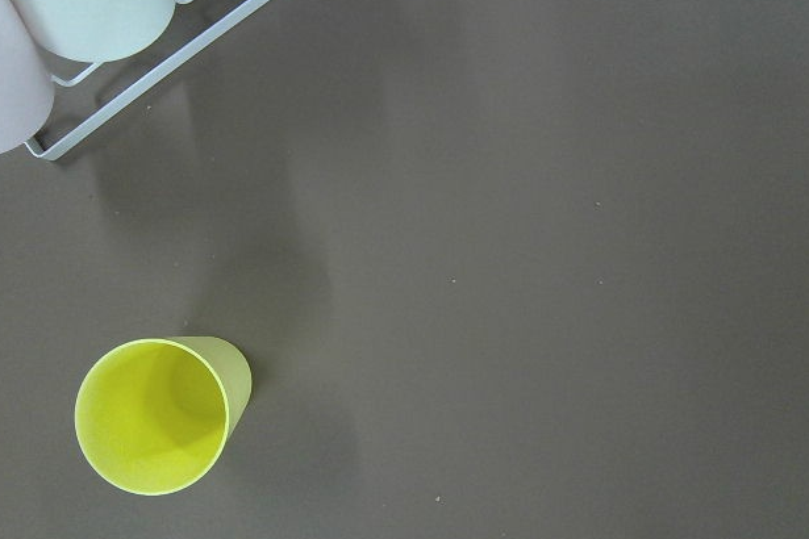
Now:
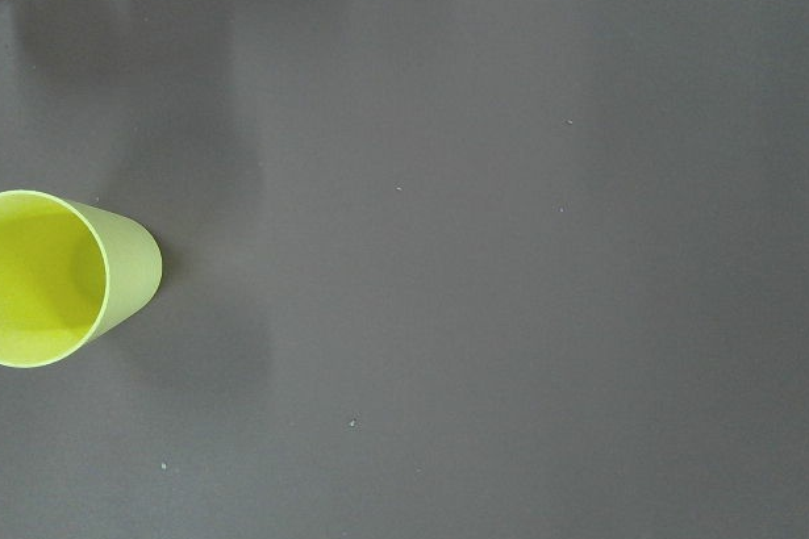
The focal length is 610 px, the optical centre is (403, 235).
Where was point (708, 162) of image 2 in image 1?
[725, 224]
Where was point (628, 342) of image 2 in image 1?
[677, 394]
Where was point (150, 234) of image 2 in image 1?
[238, 349]
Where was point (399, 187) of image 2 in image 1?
[453, 279]
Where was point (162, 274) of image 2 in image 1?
[252, 383]
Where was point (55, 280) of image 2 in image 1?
[160, 403]
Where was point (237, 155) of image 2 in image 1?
[306, 269]
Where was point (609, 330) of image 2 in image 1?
[659, 385]
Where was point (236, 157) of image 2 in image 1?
[305, 270]
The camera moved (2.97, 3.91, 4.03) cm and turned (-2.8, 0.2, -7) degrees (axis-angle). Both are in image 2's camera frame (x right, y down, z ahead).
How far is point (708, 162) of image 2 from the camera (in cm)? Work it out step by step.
In image 1: (725, 224)
Lens distortion: small
With the camera's turn undone = (725, 224) rotated by (2.8, -0.2, 7) degrees = (723, 233)
Disparity in y = 233 − 162 = 71 px
Pixels from centre = 233 − 235 = -2 px
Depth = (focal length × move down − pixels from centre × move ahead) / disparity = (610 × 3.91 − (-2) × 4.03) / 71 = (2385.1 − (-8.06)) / 71 = 2393.16 / 71 = 33.7 cm
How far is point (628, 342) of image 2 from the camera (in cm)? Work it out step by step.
In image 1: (677, 394)
Lens distortion: small
With the camera's turn undone = (677, 394) rotated by (2.8, -0.2, 7) degrees = (652, 394)
Disparity in y = 394 − 342 = 52 px
Pixels from centre = 394 − 235 = 159 px
Depth = (focal length × move down − pixels from centre × move ahead) / disparity = (610 × 3.91 − 159 × 4.03) / 52 = (2385.1 − 640.77) / 52 = 1744.33 / 52 = 33.5 cm
